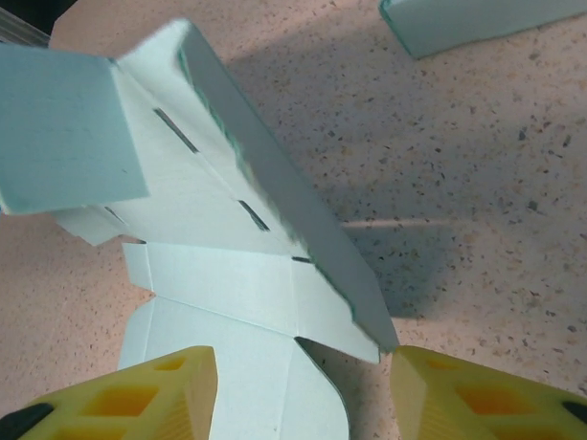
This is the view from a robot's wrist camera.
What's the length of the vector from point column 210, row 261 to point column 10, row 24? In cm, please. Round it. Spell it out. seventy-five centimetres
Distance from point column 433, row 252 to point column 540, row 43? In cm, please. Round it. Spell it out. ten centimetres
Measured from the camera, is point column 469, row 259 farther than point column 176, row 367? yep
